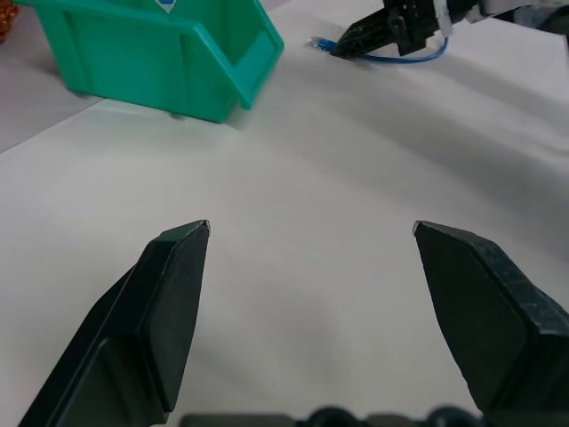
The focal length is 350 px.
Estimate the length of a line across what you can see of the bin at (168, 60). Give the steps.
Physical size ≈ 17.1 cm
Edge pixels: (57, 60), (276, 60)
Size in the image = 276 - 57 = 219 px
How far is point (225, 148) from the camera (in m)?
0.26
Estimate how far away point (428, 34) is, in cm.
33.8
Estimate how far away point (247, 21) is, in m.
0.30
